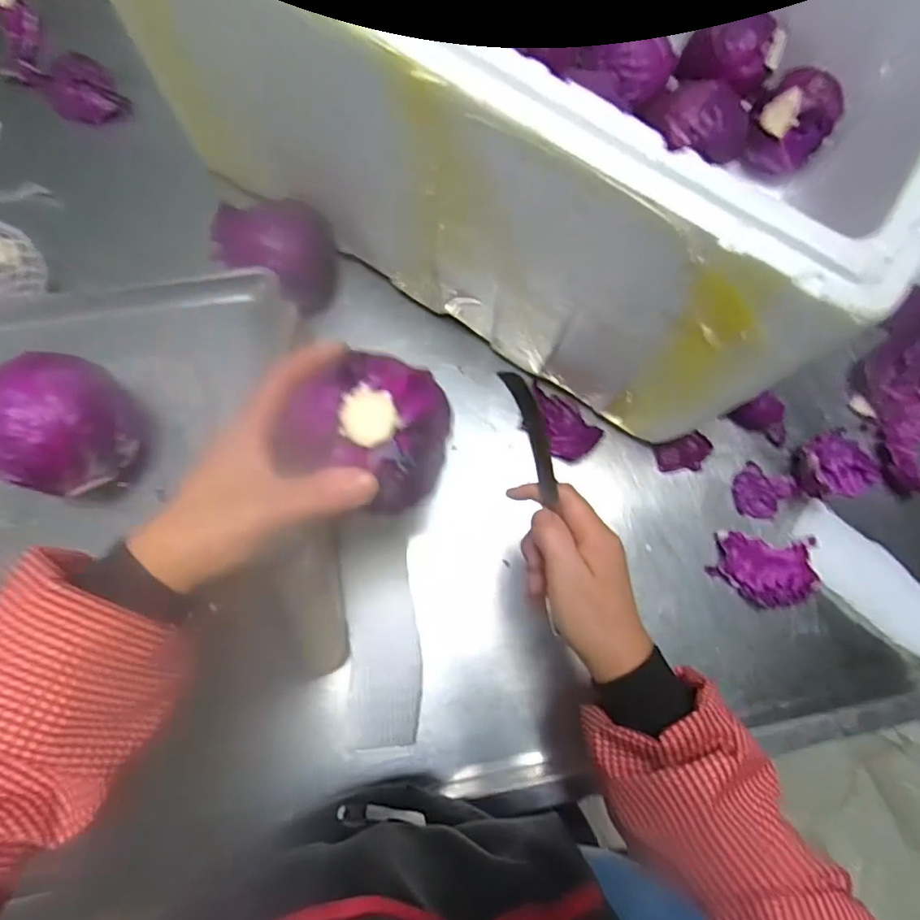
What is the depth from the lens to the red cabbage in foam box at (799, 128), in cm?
53.1
